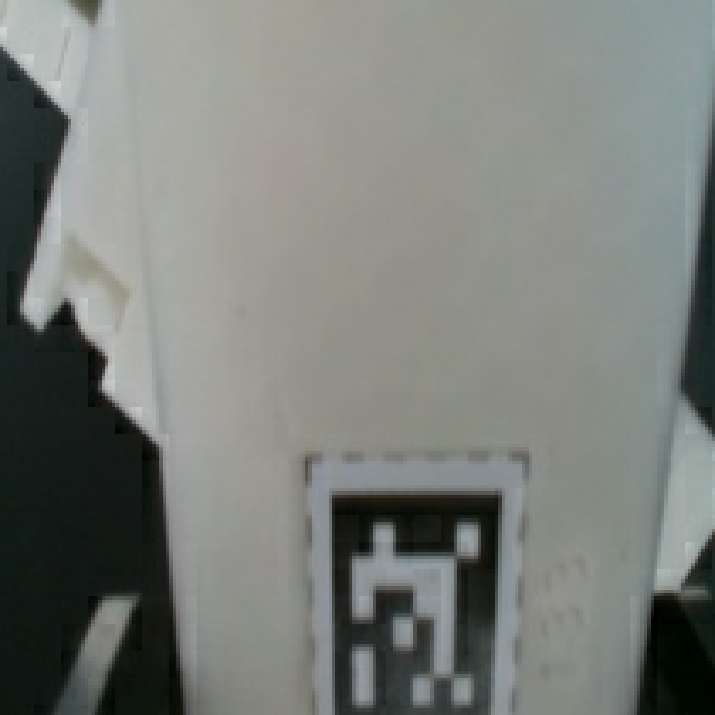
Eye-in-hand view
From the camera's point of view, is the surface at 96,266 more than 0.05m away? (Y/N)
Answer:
Y
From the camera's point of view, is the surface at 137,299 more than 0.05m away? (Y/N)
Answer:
Y
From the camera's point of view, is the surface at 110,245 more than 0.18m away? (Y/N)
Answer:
N
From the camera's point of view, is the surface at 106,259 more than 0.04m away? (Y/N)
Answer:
Y
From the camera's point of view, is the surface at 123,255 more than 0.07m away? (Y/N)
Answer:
Y
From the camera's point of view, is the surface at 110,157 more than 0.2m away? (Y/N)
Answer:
N
